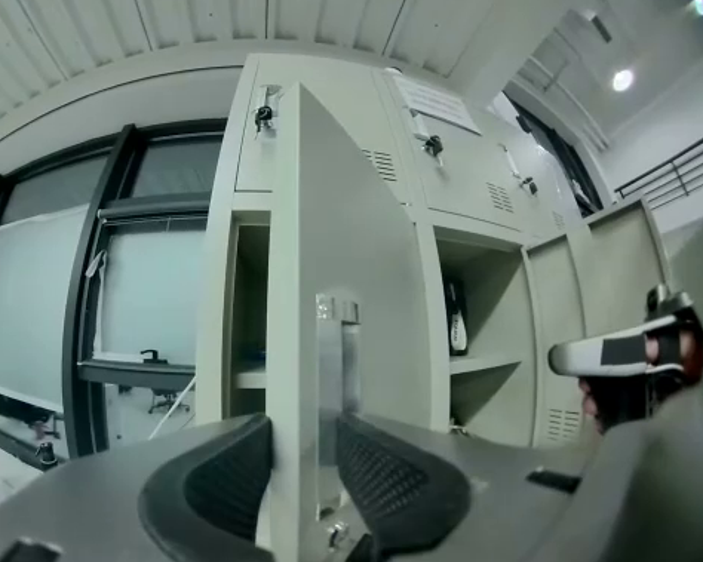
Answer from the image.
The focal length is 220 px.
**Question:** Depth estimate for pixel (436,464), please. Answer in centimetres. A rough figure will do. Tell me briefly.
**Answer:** Roughly 5cm from the viewpoint.

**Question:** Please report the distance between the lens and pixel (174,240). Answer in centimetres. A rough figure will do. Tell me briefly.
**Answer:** About 91cm.

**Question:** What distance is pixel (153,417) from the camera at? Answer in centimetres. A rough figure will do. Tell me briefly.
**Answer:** Pixel (153,417) sits about 77cm away.

